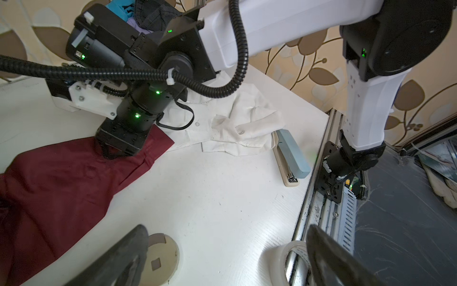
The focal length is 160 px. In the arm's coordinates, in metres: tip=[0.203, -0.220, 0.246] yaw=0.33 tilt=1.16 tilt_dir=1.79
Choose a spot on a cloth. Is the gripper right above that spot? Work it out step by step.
Cloth: pixel (61, 183)
Where the gripper would land: (194, 264)
Error right in the image ≈ -0.237 m
Error up in the image ≈ 0.102 m
Image right, in the arm's axes = (cos(yaw), sin(yaw)) = (cos(0.33), sin(0.33)) = (0.946, 0.324)
Image up, in the arm's axes = (-sin(yaw), cos(yaw)) = (-0.324, 0.946)
Move = error right * image right + error up * image up = -0.237 * (0.946, 0.324) + 0.102 * (-0.324, 0.946) = (-0.257, 0.020) m
Target = tip + move = (0.203, -0.220) + (-0.257, 0.020) = (-0.054, -0.200) m
Distance to move = sqrt((-0.257)^2 + 0.020^2) = 0.258 m
Lined up (within 0.02 m)? 0.258 >= 0.02, so no
